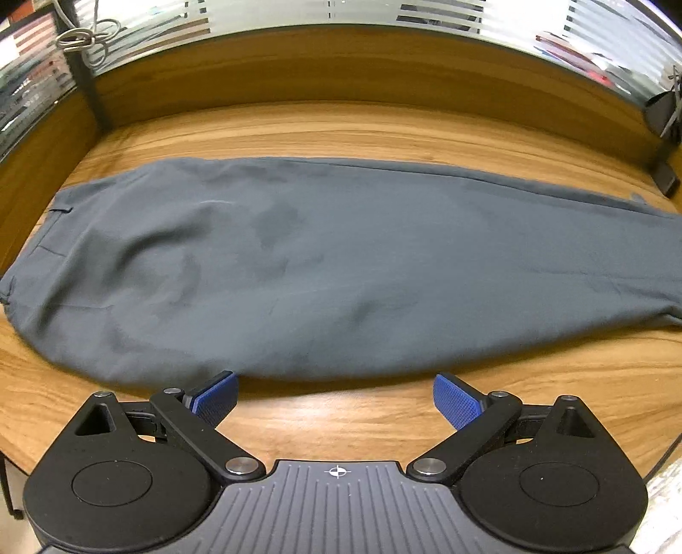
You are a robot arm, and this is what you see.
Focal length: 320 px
range the wooden table located at (341, 128) to the grey trousers located at (341, 264) = 239 mm
further back: the wooden table located at (341, 128) or the grey trousers located at (341, 264) = the wooden table
the surface at (241, 258) depth value = 275 mm
true distance the surface at (464, 279) to the surface at (555, 315) = 96 mm
